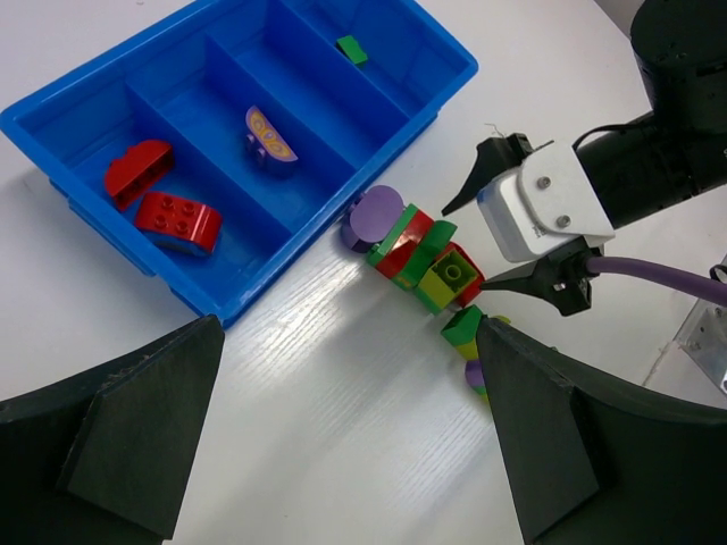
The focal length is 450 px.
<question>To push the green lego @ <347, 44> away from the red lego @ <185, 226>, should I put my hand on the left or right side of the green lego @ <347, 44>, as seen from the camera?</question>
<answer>left</answer>
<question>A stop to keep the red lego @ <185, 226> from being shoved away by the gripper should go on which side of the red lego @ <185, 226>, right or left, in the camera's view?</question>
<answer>left</answer>
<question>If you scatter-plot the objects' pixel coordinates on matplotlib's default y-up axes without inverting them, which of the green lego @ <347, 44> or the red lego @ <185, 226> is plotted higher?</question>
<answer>the red lego</answer>
